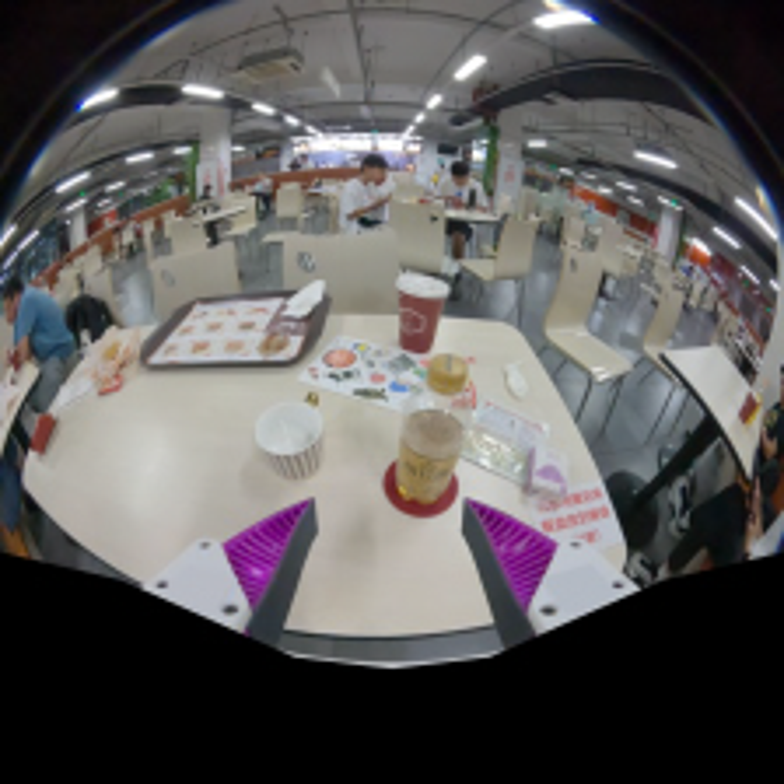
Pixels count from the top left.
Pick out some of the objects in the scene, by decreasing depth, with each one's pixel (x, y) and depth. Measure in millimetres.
beige chair: [572, 236], 3518 mm
beige chair: [288, 197], 3296 mm
beige chair: [187, 239], 1785 mm
beige chair: [516, 253], 1685 mm
beige chair: [418, 232], 1615 mm
beige chair: [565, 330], 1339 mm
beige chair: [358, 271], 856 mm
beige chair: [176, 281], 763 mm
crumpled white napkin: [306, 299], 636 mm
sticker sheet: [225, 330], 580 mm
brown serving tray: [309, 330], 548 mm
sticker sheet: [383, 376], 503 mm
dark red paper cup: [421, 299], 479 mm
striped paper cup: [288, 435], 352 mm
red round coaster: [414, 509], 327 mm
clear plastic bottle: [435, 418], 238 mm

